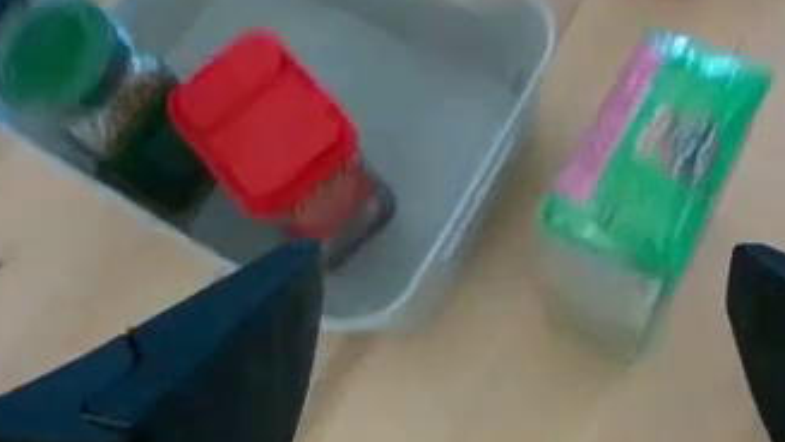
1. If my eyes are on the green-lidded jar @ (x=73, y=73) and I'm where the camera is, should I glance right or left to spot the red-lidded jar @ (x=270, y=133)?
right
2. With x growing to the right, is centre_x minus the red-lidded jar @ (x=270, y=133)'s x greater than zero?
yes
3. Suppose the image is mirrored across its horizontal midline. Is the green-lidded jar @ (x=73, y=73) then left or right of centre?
left
